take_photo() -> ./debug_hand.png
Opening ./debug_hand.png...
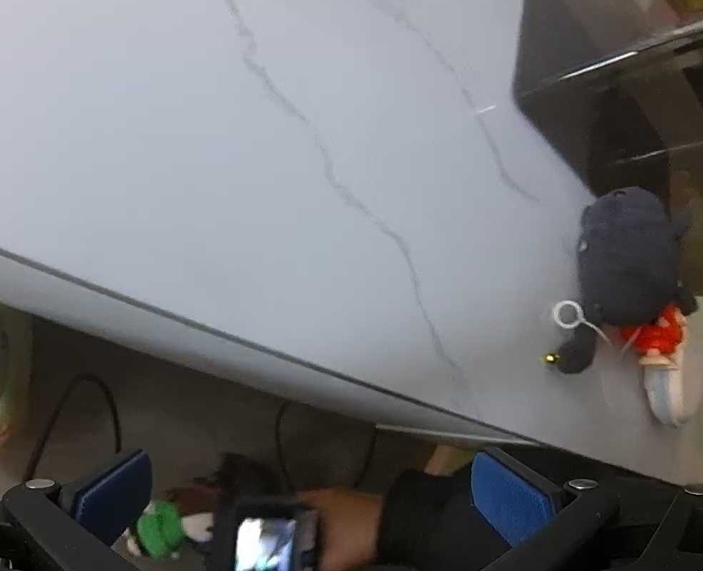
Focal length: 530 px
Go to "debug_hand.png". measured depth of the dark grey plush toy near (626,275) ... 29 centimetres
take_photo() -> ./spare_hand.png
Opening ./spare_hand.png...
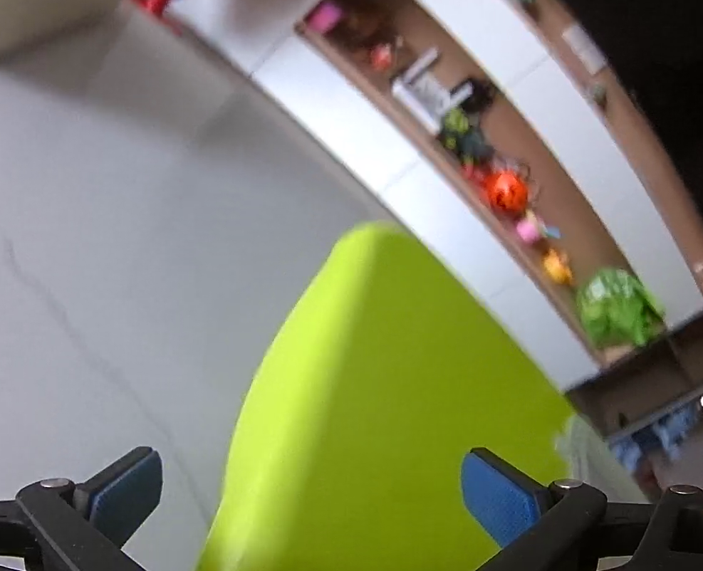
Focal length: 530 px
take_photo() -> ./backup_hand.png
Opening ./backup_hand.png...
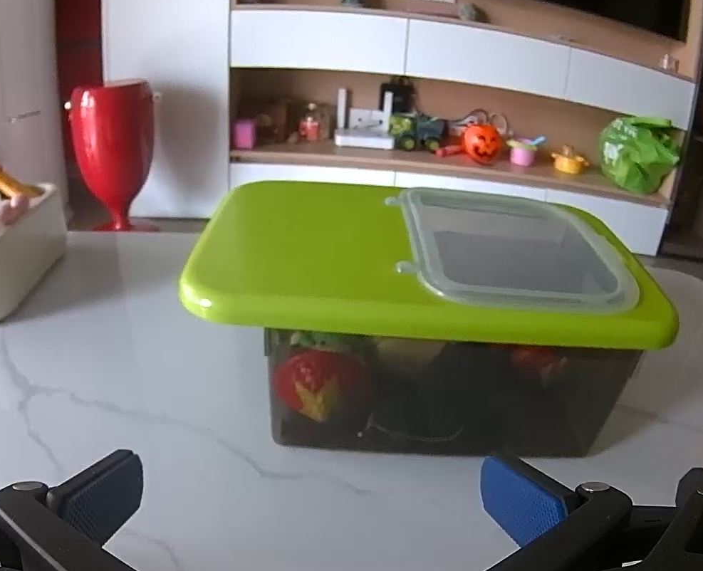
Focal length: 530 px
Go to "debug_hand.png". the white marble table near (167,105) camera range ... 17 centimetres
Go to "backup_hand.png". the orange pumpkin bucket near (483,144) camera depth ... 185 centimetres
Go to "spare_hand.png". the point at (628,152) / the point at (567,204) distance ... 40 centimetres
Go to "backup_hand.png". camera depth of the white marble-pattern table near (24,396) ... 42 centimetres
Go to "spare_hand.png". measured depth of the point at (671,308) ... 178 centimetres
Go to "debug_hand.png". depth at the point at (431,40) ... 26 centimetres
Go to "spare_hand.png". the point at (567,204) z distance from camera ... 190 centimetres
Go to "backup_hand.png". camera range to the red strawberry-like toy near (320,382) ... 37 centimetres
